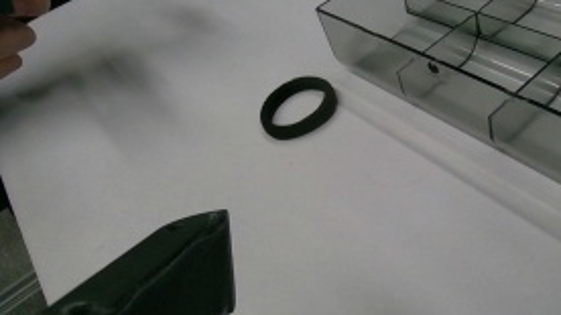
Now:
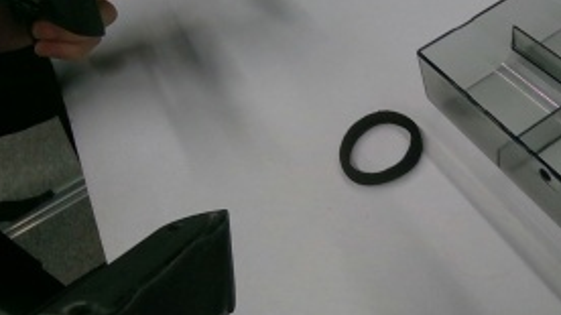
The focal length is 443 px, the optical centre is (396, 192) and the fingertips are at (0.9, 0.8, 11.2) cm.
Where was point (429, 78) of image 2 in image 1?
[330, 31]
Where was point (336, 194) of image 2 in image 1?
[263, 152]
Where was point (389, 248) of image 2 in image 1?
[313, 182]
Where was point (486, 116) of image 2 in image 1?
[385, 41]
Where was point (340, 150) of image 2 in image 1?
[261, 115]
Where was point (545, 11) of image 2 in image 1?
out of view
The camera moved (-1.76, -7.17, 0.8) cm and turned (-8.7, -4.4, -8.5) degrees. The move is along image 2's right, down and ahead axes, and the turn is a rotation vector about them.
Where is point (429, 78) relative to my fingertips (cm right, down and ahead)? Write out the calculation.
Match in image 1: (330, 31)
Lens distortion: small
With the camera's turn undone = (330, 31) rotated by (8.7, 4.4, 8.5) degrees = (392, -55)
Disparity in y = -55 - 78 = -133 px
Pixels from centre = -55 - 192 = -247 px
Depth = (focal length * move down - pixels from centre * move ahead) / disparity = (443 * (-7.17) - (-247) * 0.8) / (-133) = (-3176.31 - (-197.6)) / (-133) = -2978.71 / (-133) = 22.4 cm
Right of the camera = (x - centre x) * depth / focal length = (429 - 396) * 22.4 / 443 = 1.7 cm
Down from the camera = (y - centre y) * depth / focal length = (78 - 192) * 22.4 / 443 = -5.8 cm
Offset = (right, down, depth) - fingertips = (1.7, -5.8, 22.4) - (0.9, 0.8, 11.2) = (0.8, -6.6, 11.2) cm
Between the fingers? no
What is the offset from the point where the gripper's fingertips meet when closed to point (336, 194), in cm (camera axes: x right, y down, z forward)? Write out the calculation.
Match in image 1: (263, 152)
Lens distortion: small
With the camera's turn undone = (263, 152) rotated by (8.7, 4.4, 8.5) degrees = (308, 67)
Disparity in y = 67 - 194 = -127 px
Pixels from centre = 67 - 192 = -125 px
Depth = (focal length * move down - pixels from centre * move ahead) / disparity = (443 * (-7.17) - (-125) * 0.8) / (-127) = (-3176.31 - (-100)) / (-127) = -3076.31 / (-127) = 24.2 cm
Right of the camera = (x - centre x) * depth / focal length = (336 - 396) * 24.2 / 443 = -3.3 cm
Down from the camera = (y - centre y) * depth / focal length = (194 - 192) * 24.2 / 443 = 0.1 cm
Offset = (right, down, depth) - fingertips = (-3.3, 0.1, 24.2) - (0.9, 0.8, 11.2) = (-4.2, -0.7, 13.0) cm
Between the fingers? no
